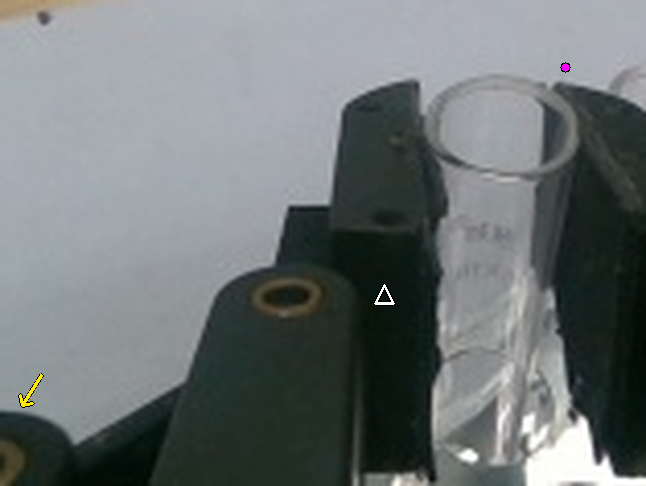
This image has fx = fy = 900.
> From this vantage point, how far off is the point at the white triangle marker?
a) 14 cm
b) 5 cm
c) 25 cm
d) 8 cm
d)
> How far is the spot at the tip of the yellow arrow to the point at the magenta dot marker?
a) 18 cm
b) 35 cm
a)
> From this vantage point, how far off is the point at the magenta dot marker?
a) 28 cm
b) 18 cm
a)
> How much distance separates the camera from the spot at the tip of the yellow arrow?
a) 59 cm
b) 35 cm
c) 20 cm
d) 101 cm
c)
